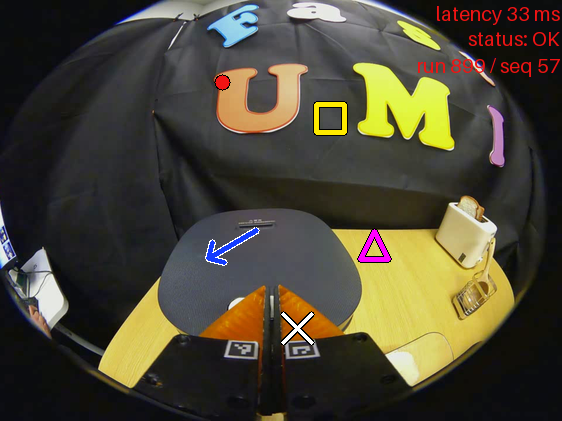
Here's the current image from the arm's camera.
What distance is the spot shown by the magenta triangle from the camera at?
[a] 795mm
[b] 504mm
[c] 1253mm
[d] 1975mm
b
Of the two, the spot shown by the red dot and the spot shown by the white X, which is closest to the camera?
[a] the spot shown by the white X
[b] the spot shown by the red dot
a
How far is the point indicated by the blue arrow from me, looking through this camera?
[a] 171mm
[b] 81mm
a
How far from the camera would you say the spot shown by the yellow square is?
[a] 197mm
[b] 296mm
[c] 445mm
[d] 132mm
c
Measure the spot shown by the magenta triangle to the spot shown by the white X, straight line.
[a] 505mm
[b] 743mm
a
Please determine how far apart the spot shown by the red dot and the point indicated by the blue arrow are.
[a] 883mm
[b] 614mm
b
